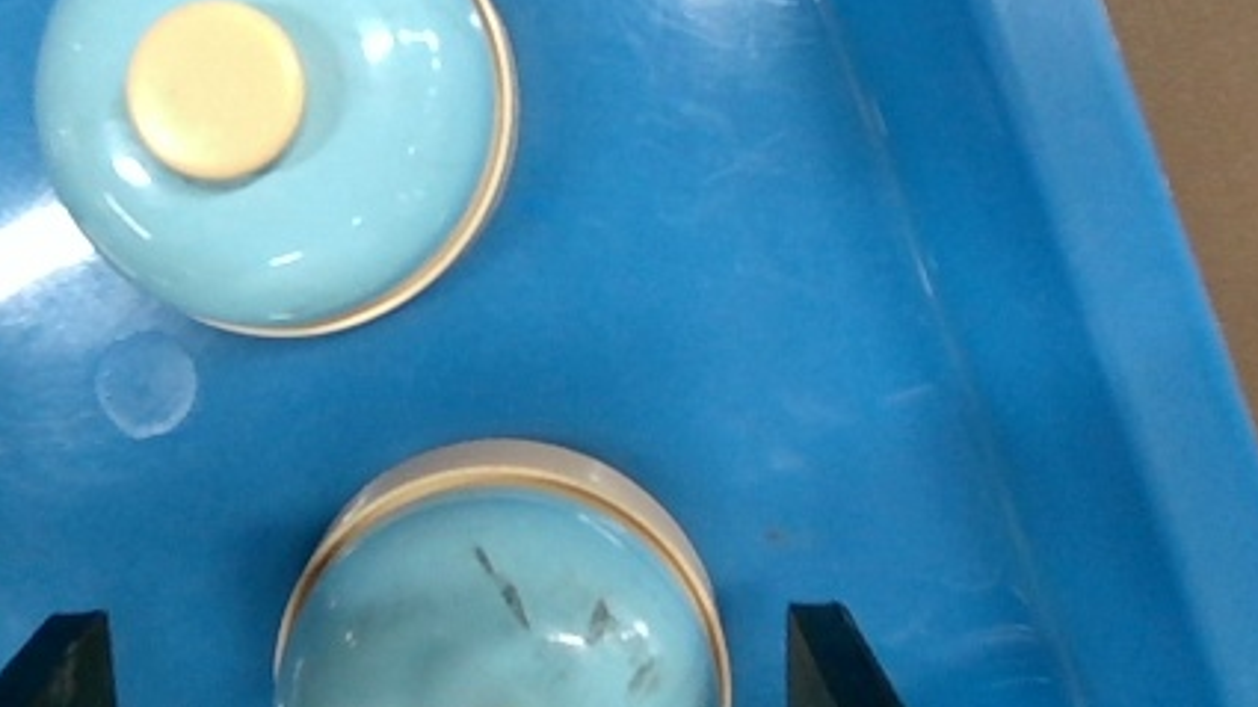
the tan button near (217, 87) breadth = 0.8 inches
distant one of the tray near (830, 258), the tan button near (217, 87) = the tray
